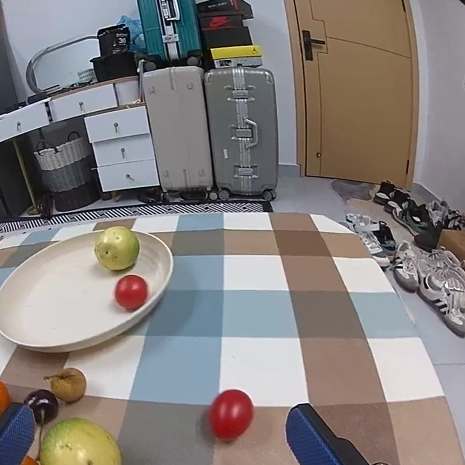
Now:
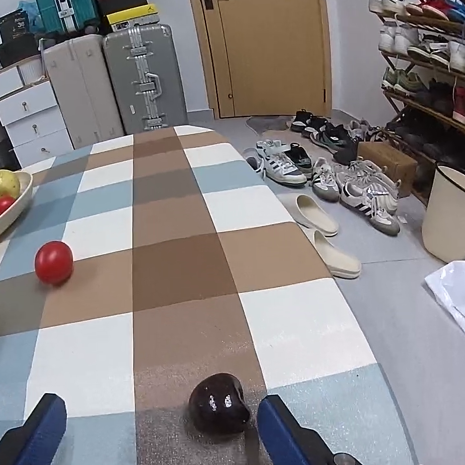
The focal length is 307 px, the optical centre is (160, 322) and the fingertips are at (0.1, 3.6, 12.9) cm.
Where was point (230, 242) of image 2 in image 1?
[398, 420]
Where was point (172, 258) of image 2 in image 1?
[351, 433]
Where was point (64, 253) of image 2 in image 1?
[247, 408]
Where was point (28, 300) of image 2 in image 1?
[188, 448]
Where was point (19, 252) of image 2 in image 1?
[161, 362]
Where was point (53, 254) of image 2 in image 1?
[235, 408]
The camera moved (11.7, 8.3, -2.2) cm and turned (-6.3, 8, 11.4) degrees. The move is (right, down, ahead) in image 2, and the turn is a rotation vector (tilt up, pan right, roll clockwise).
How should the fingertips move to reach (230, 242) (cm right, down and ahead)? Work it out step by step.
Match in image 1: (398, 420)
Lens distortion: too large to triangulate
Depth ≈ 23.8 cm
Right of the camera ≈ 5.7 cm
Down from the camera ≈ -6.5 cm
Offset = (right, down, depth) − fingertips = (5.7, -6.5, 23.8) − (0.1, 3.6, 12.9) = (5.6, -10.1, 10.9) cm
Would the fingertips close on that exact spot? no
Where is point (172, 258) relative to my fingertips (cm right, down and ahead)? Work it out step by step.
Match in image 1: (351, 433)
Lens distortion: too large to triangulate
Depth ≈ 23.7 cm
Right of the camera = (x − centre x) × depth ÷ focal length = (172 − 160) × 23.7 ÷ 307 = 0.9 cm
Down from the camera = (y − centre y) × depth ÷ focal length = (258 − 322) × 23.7 ÷ 307 = -4.9 cm
Offset = (right, down, depth) − fingertips = (0.9, -4.9, 23.7) − (0.1, 3.6, 12.9) = (0.8, -8.5, 10.8) cm
Would the fingertips close on that exact spot? no
